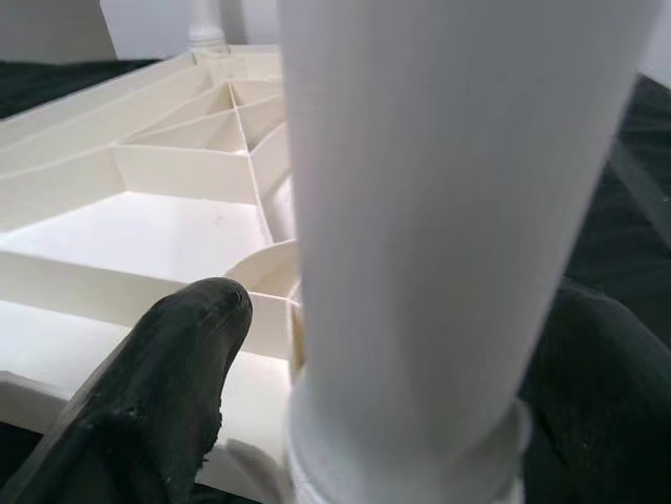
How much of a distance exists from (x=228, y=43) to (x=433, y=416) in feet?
1.909

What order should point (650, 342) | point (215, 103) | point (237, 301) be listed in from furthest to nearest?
point (215, 103) → point (237, 301) → point (650, 342)

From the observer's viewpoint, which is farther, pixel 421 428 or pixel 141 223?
pixel 141 223

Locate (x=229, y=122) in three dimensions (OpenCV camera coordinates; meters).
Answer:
(-0.080, -0.095, 0.320)

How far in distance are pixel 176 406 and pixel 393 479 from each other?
0.038 meters

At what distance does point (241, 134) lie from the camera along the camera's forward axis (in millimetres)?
309

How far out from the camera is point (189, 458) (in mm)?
67

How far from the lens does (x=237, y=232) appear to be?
0.757ft

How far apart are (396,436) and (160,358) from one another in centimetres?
3.8

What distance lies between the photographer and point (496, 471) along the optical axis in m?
0.077

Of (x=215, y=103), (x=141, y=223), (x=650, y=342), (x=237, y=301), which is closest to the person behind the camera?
(x=650, y=342)

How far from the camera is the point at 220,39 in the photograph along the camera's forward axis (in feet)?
1.646

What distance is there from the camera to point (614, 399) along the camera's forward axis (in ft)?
0.204

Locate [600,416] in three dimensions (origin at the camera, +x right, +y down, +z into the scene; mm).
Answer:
(41, 26, 65)

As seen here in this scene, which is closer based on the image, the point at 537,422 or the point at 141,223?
the point at 537,422

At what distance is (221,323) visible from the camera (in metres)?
0.079

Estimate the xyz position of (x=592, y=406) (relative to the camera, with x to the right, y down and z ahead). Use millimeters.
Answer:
(41, 25, 66)

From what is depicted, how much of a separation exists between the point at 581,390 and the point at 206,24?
1.777 feet

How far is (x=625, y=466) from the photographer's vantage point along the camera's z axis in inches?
2.40

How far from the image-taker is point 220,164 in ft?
0.837

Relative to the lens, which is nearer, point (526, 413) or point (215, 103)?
point (526, 413)
